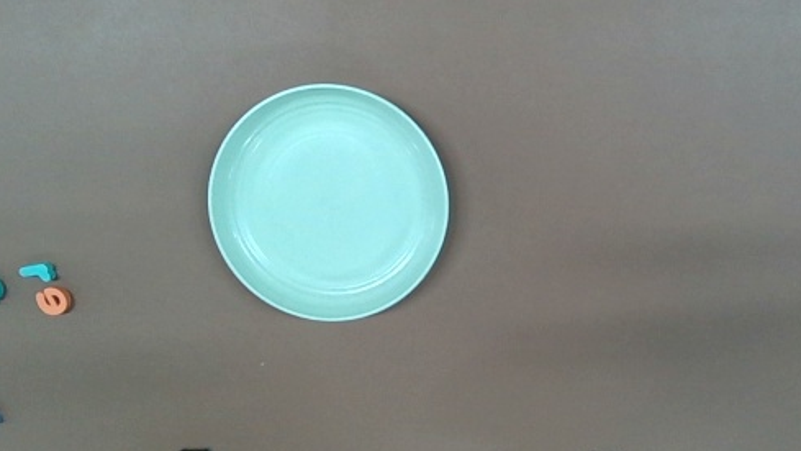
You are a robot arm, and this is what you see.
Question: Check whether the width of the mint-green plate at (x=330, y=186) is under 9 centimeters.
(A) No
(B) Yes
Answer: A

